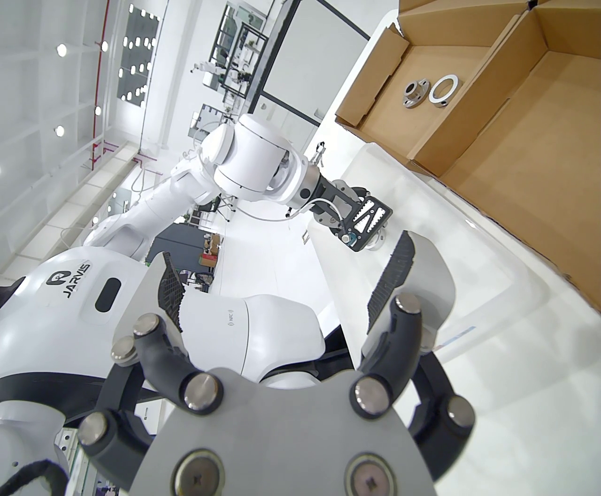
<question>What's the camera depth reading for the spot at 268,412 (cm)? Use a full sentence.</question>
<answer>From the lens, the spot at 268,412 is about 5.4 cm away.</answer>
<question>Is the spot at 241,284 at a shallower depth than the spot at 325,249?</question>
<answer>no</answer>
<question>Compare the depth of the flanged hub near 407,97 and the spot at 459,336. Which is farther? Use a full sentence.</question>
<answer>Between the spot at 459,336 and the flanged hub near 407,97, the one that lies farther from the camera is the flanged hub near 407,97.</answer>
<question>For this image, determine the depth of the spot at 245,429. (in cm) Use a full sentence.</question>
<answer>Seen from the camera, the spot at 245,429 lies at a depth of 5.1 cm.</answer>
